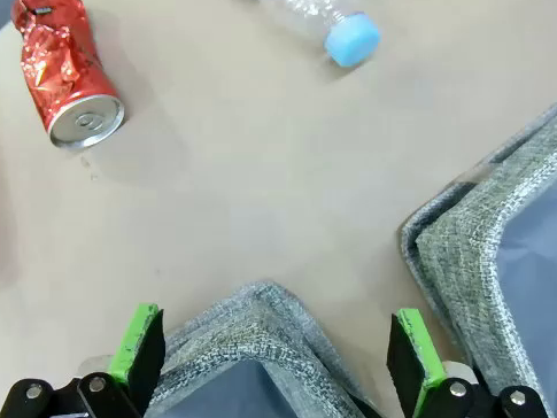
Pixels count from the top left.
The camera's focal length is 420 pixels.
how far between the spot at <130, 36> and the spot at <519, 15>
(in m)
=> 0.29
how far between the spot at <23, 9> and the spot at <95, 323>
(in m)
=> 0.22
how far between the spot at <248, 355> and the spot at <457, 37>
(in m)
=> 0.24
Tell me if the spot at <248, 355> is farther away than the spot at <519, 15>. (Y/N)
=> N
Please tell me the depth of the spot at <23, 9> as seen from the camera. (in m)
=> 0.23
Estimate the camera's range to the spot at <95, 323>. (in m)
=> 0.25
What's the range from the camera to the spot at <169, 217> (m)?
=> 0.25
